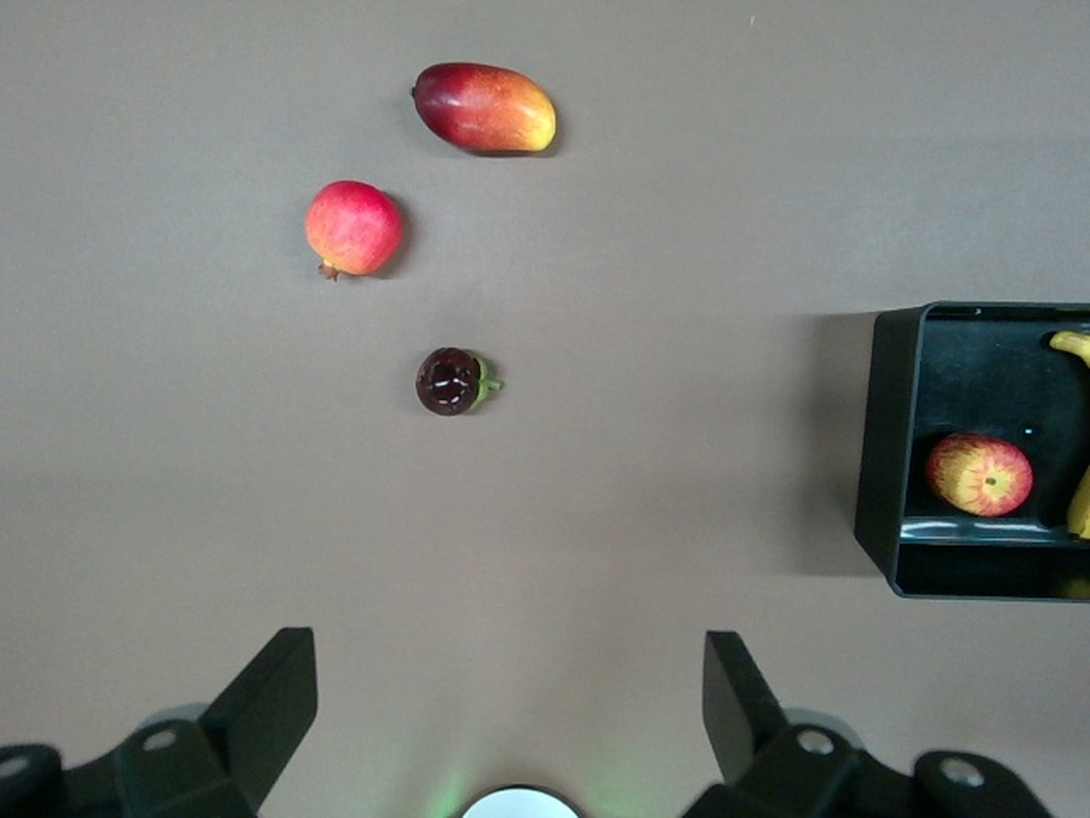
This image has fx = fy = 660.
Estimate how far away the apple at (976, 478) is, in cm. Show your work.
True size: about 6.8 cm
Endpoints: (961, 510), (997, 438)
Size in pixels = sqrt((997 - 961)^2 + (510 - 438)^2) = 80 px
Distance = focal length * true size / size in pixels = 660 * 6.8 / 80 = 56.1 cm
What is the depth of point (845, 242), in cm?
59.2
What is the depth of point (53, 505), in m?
0.676
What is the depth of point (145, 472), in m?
0.665
